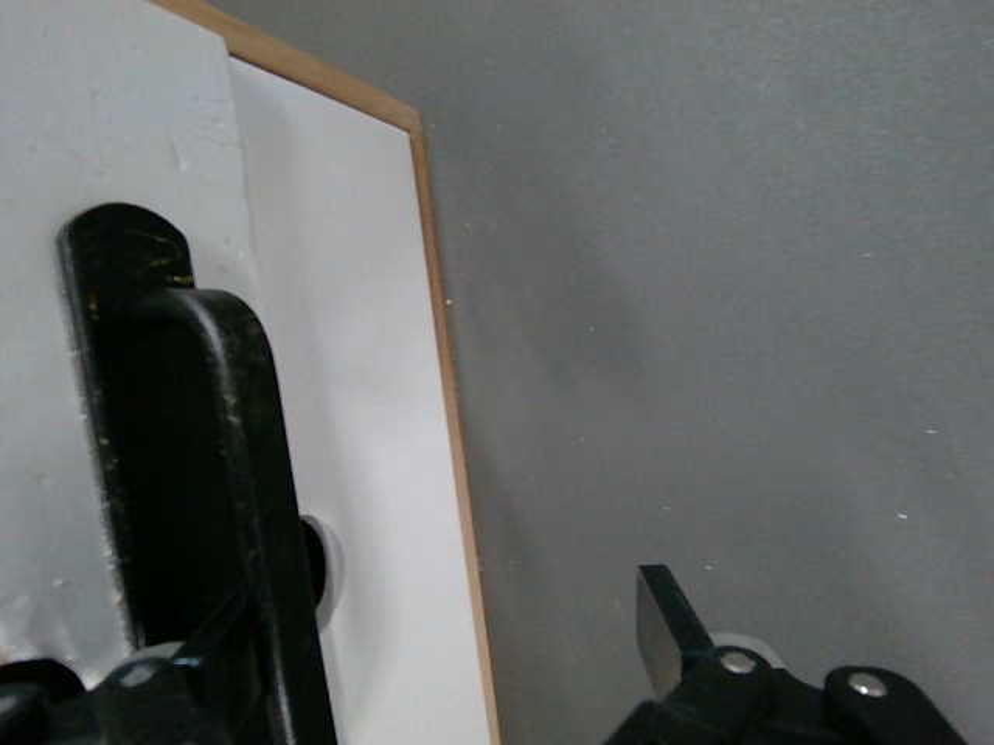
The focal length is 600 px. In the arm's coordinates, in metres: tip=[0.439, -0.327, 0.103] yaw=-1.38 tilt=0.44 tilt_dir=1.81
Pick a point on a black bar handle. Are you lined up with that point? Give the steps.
Black bar handle: pixel (187, 466)
Spot straight below the gripper: (589, 491)
Offset right in the image ≈ -0.047 m
Offset up in the image ≈ 0.045 m
Image right, in the arm's axes = (cos(yaw), sin(yaw)) = (cos(-1.38), sin(-1.38)) = (0.190, -0.982)
Image up, in the arm's axes = (-sin(yaw), cos(yaw)) = (0.982, 0.190)
Move = offset right · image right + offset up · image up = -0.047 · (0.190, -0.982) + 0.045 · (0.982, 0.190) = (0.035, 0.055) m
Goal = tip + move = (0.439, -0.327) + (0.035, 0.055) = (0.474, -0.272) m
Distance to move = √(0.035² + 0.055²) = 0.065 m
Lined up (within 0.02 m)? 0.065 ≥ 0.02, so no
